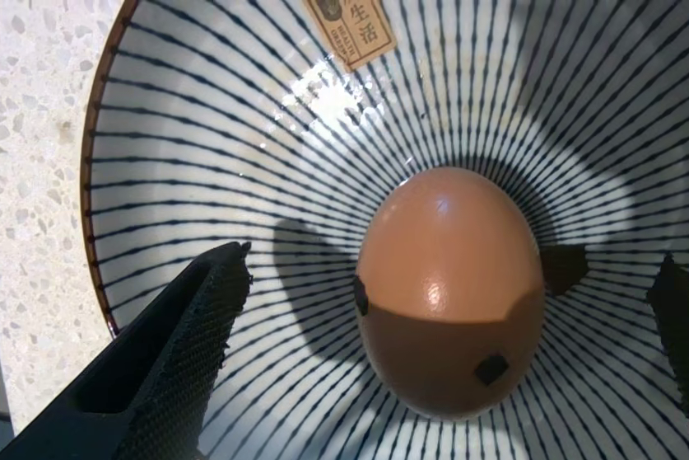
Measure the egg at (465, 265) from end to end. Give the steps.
Physical size ~ 5.1 cm
Endpoints: (392, 392), (507, 194)
Size in pixels = sqrt((507 - 392)**2 + (392 - 194)**2) = 229 px
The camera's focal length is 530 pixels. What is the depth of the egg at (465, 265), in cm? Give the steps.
Depth = focal length * physical size / size in pixels = 530 * 5.1 / 229 = 11.8 cm
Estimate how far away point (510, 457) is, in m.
0.17
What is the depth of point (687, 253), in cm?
14.0
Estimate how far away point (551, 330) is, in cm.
15.3
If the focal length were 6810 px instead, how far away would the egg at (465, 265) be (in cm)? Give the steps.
Depth = focal length * physical size / size in pixels = 6810 * 5.1 / 229 = 151.7 cm
